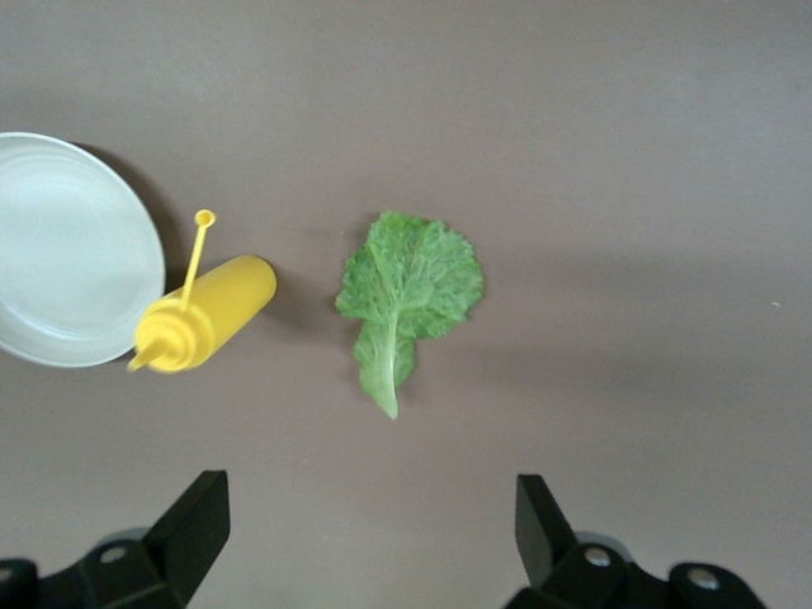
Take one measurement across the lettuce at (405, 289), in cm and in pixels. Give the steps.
True size ≈ 14.1 cm
Opposite edges: (356, 360), (449, 228)
Size in pixels = √((449 − 356)² + (360 − 228)²) = 161 px
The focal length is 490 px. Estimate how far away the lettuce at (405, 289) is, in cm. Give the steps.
Distance = focal length × true size ÷ size in pixels = 490 × 14.1 ÷ 161 = 42.9 cm
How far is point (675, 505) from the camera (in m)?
0.496
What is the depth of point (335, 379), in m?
0.464
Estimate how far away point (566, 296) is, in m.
0.433
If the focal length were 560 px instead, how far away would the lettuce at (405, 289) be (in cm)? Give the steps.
Distance = focal length × true size ÷ size in pixels = 560 × 14.1 ÷ 161 = 49.0 cm
